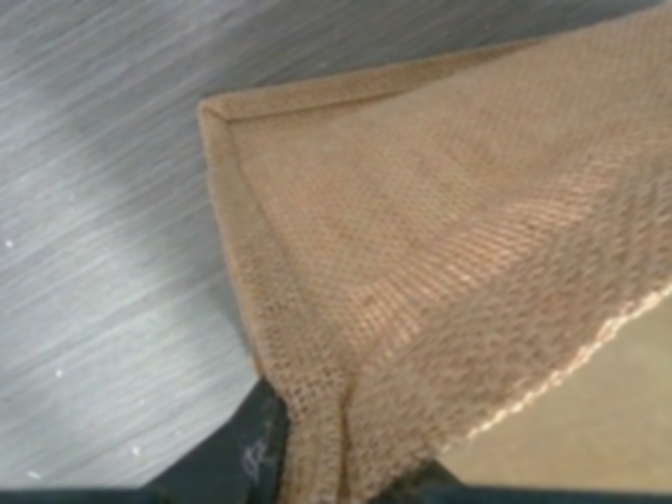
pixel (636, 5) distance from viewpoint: 31.8 cm.
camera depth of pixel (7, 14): 25.7 cm.
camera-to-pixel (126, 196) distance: 29.7 cm.
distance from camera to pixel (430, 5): 29.7 cm.
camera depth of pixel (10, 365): 31.6 cm.
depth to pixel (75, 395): 33.1 cm.
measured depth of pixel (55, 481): 35.0 cm.
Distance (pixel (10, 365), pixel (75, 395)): 3.5 cm.
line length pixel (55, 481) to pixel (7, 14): 24.2 cm.
